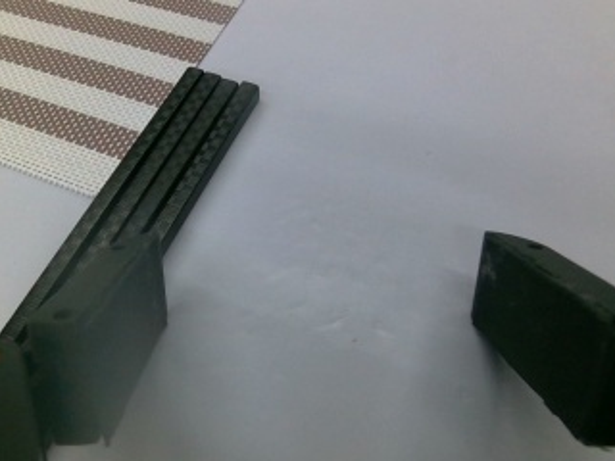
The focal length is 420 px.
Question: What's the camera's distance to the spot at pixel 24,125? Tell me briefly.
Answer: 12.6 cm.

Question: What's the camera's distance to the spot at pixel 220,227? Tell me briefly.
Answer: 11.3 cm.

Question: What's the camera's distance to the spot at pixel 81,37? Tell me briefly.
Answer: 14.7 cm.

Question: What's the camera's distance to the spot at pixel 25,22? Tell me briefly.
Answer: 15.0 cm.

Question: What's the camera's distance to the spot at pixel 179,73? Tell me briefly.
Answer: 14.0 cm.

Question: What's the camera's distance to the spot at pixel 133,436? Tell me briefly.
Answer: 8.8 cm.

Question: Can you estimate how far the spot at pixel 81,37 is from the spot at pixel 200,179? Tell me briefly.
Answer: My estimate is 8.4 cm.

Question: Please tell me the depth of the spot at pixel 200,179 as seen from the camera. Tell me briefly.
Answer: I'd estimate 11.5 cm.

